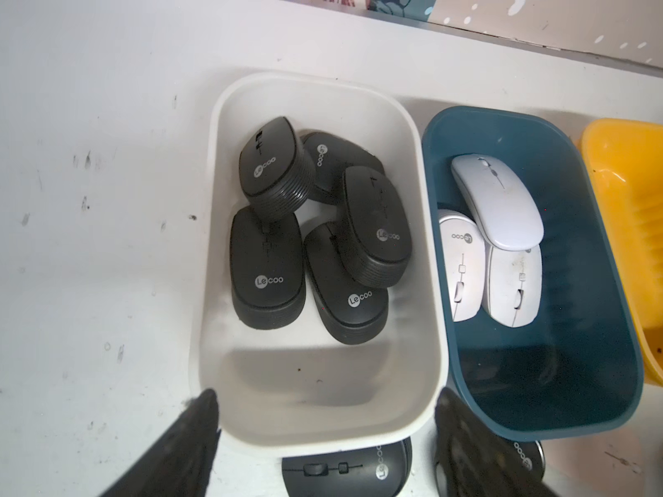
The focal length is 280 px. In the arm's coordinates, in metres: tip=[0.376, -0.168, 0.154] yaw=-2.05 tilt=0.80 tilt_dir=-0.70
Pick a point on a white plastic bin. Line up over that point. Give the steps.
White plastic bin: at (316, 387)
Going straight down, the gripper lands at: (287, 364)
Offset right in the picture ≈ 0.024 m
Offset up in the picture ≈ -0.016 m
Picture right, in the arm's axes = (cos(yaw), sin(yaw)) = (cos(-2.05), sin(-2.05)) = (-0.461, -0.887)
Picture up, in the arm's axes = (-sin(yaw), cos(yaw)) = (0.887, -0.461)
Move = offset right · picture right + offset up · picture up = 0.024 · (-0.461, -0.887) + (-0.016) · (0.887, -0.461) = (-0.025, -0.014) m
Target = tip + move = (0.376, -0.168) + (-0.025, -0.014) = (0.351, -0.182) m
Length of the move = √((-0.025)² + (-0.014)²) = 0.029 m
Lined up to begin with (within 0.02 m)? 0.029 ≥ 0.02, so no
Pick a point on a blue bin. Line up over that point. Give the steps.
Blue bin: at (554, 378)
Going straight down, the gripper lands at: (287, 364)
Offset right in the picture ≈ 0.243 m
Offset up in the picture ≈ -0.015 m
Picture right, in the arm's axes = (cos(yaw), sin(yaw)) = (cos(-2.05), sin(-2.05)) = (-0.461, -0.887)
Picture up, in the arm's axes = (-sin(yaw), cos(yaw)) = (0.887, -0.461)
Move = offset right · picture right + offset up · picture up = 0.243 · (-0.461, -0.887) + (-0.015) · (0.887, -0.461) = (-0.125, -0.209) m
Target = tip + move = (0.376, -0.168) + (-0.125, -0.209) = (0.251, -0.377) m
Length of the move = √((-0.125)² + (-0.209)²) = 0.244 m
Lined up to begin with (within 0.02 m)? 0.244 ≥ 0.02, so no
